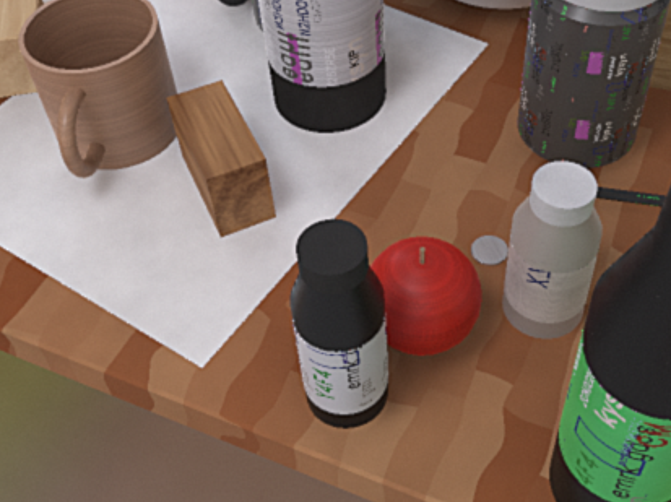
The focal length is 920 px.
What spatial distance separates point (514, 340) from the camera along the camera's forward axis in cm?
48.7

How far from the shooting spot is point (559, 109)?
52.3cm

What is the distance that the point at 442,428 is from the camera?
45.8 cm

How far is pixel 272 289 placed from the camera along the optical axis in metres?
0.518

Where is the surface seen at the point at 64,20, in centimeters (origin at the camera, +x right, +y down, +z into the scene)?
(-17.0, -14.5, 57.8)

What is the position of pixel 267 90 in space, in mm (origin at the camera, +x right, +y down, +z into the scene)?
(-46, -110, 623)

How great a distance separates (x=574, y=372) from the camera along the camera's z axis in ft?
1.204

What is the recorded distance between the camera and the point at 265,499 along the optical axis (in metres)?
1.117

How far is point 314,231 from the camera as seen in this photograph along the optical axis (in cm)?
38.7

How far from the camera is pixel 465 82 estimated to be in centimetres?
61.6

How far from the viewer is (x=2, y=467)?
116.9 centimetres
